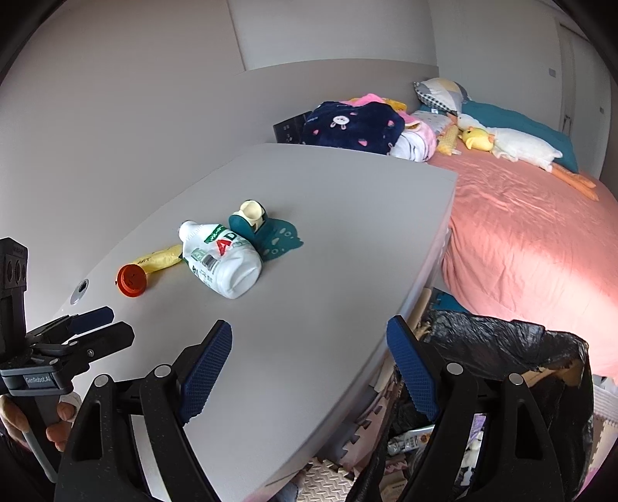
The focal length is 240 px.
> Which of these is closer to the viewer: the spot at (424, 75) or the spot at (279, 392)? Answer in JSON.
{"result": "spot at (279, 392)"}
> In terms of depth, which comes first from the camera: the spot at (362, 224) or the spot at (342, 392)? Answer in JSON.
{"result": "spot at (342, 392)"}
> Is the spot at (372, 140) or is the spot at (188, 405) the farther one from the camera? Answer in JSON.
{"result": "spot at (372, 140)"}
